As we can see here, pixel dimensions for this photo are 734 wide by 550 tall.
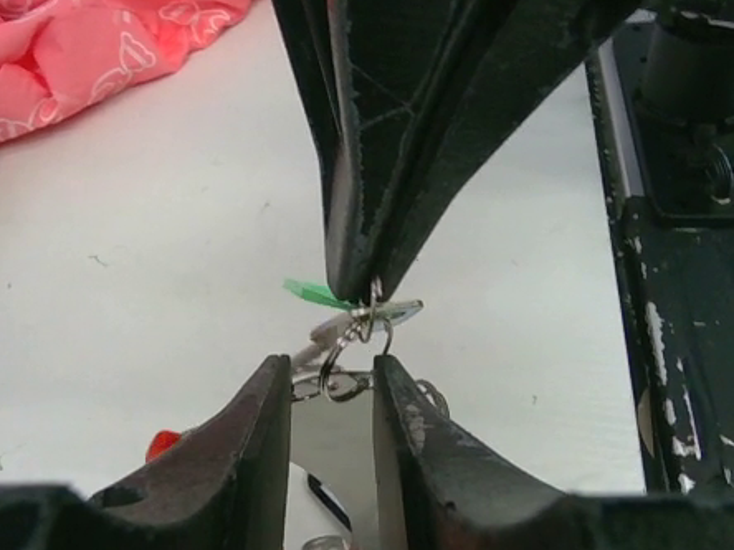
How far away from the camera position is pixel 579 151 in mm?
410

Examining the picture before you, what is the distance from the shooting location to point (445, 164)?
0.10m

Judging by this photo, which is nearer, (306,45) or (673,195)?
(306,45)

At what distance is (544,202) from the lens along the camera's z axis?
38.6cm

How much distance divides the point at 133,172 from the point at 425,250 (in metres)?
0.22

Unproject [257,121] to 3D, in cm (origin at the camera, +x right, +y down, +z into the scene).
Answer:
(-8.1, -11.3, 47.2)

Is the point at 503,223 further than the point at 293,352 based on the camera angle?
Yes

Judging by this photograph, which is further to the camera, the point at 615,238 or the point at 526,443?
the point at 615,238

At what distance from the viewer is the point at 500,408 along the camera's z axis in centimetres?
30.4

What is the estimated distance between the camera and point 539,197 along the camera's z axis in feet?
1.27

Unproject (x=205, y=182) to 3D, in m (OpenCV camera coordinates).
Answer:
(-0.110, -0.063, 0.436)

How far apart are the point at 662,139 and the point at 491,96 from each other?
1.143 feet

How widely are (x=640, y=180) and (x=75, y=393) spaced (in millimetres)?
340

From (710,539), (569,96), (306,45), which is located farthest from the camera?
(569,96)

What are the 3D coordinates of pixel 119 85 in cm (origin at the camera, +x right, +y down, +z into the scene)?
(-19.6, -15.0, 50.2)

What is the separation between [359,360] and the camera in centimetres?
33.0

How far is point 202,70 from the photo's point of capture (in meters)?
0.53

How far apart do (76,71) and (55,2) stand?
0.162 ft

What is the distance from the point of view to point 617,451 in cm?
28.5

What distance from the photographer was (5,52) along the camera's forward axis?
0.46 metres

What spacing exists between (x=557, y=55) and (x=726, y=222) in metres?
0.32

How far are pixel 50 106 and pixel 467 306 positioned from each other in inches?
13.89

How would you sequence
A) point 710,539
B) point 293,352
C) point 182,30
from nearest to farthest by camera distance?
point 710,539 < point 293,352 < point 182,30
